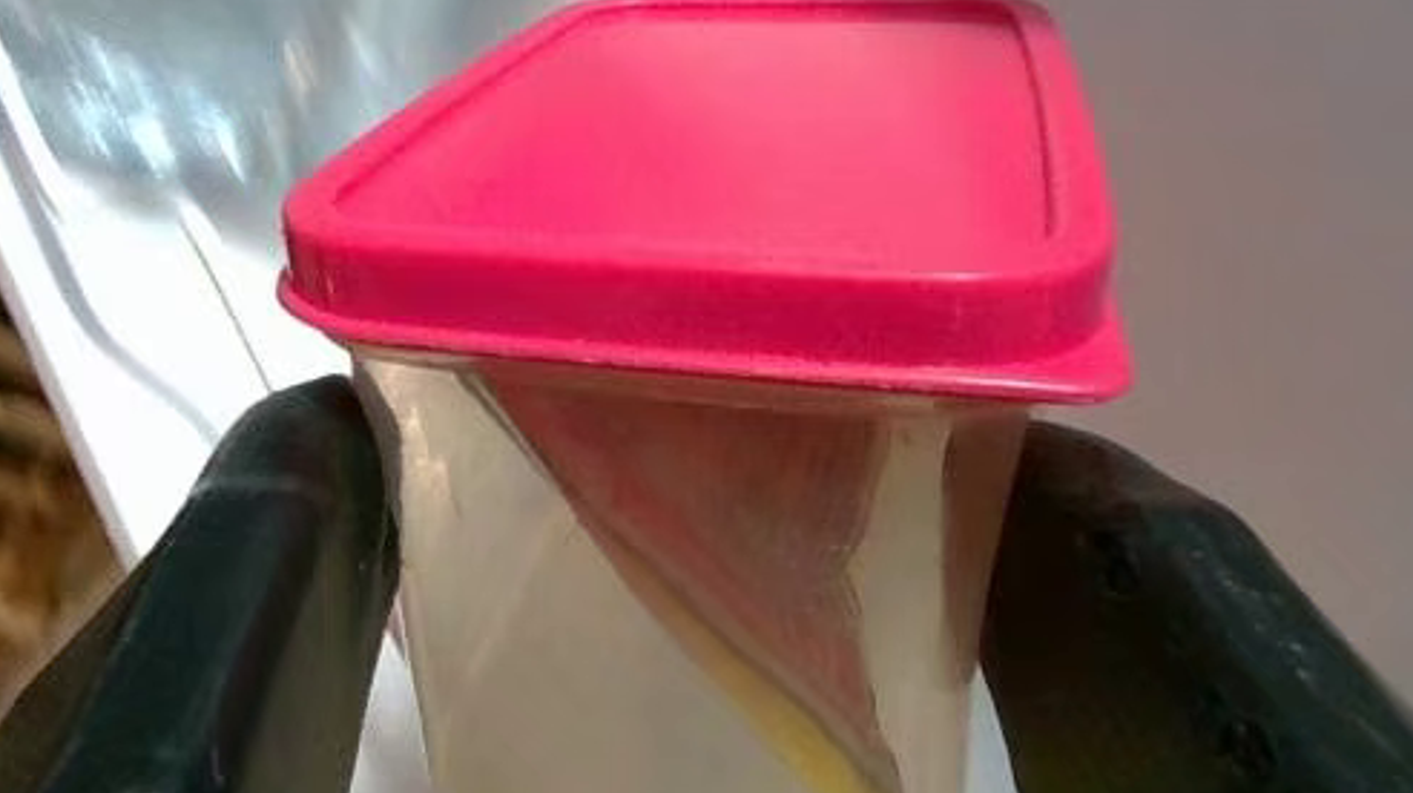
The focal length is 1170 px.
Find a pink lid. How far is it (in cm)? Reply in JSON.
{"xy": [814, 188], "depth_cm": 8.6}
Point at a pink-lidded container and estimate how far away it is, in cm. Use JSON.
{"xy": [707, 291], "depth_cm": 7.2}
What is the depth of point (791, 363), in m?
0.07
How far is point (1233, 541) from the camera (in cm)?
7.1
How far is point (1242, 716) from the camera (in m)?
0.06
